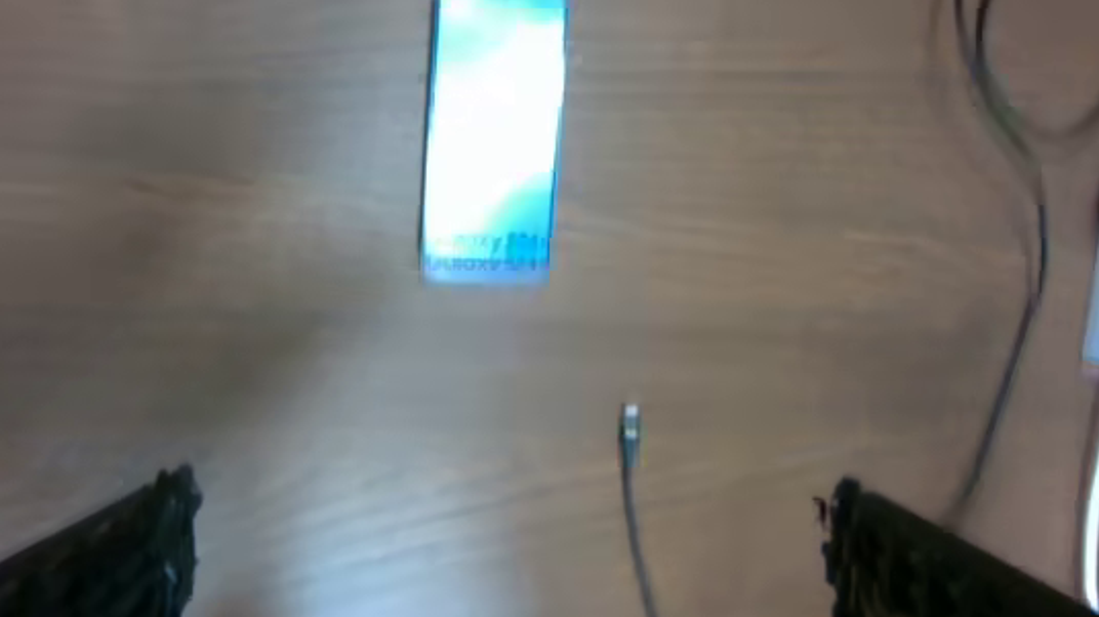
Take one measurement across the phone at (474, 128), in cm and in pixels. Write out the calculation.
True size ≈ 7.5 cm
Endpoints: (426, 125), (557, 135)
Size in pixels = √((557 - 426)² + (135 - 125)²) = 131 px
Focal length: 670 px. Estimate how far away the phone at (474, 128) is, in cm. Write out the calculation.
Depth = focal length · true size / size in pixels = 670 · 7.5 / 131 = 38.4 cm
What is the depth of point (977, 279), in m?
0.505
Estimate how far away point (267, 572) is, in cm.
37.4
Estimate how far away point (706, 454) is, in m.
0.451
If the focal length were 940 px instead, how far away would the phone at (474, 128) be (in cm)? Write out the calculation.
Depth = focal length · true size / size in pixels = 940 · 7.5 / 131 = 53.8 cm
